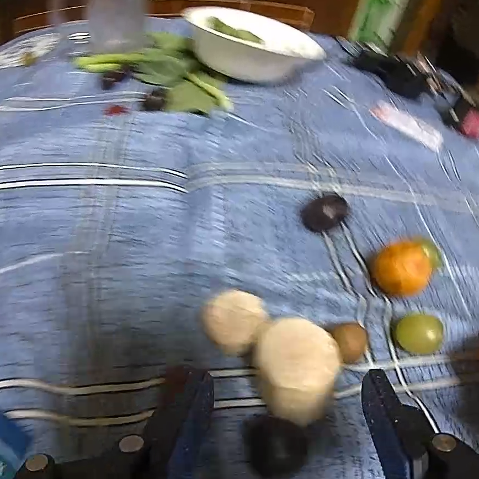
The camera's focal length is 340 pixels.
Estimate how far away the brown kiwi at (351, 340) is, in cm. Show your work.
Physical span ≈ 1.9 cm
Edge pixels: (342, 323), (361, 359)
Apparent span = √((361 - 342)² + (359 - 323)²) = 41 px
Depth = focal length · physical span / apparent span = 340 · 1.9 / 41 = 15.8 cm
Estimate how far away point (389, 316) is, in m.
0.187
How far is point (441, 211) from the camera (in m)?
0.258
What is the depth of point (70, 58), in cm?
29.1
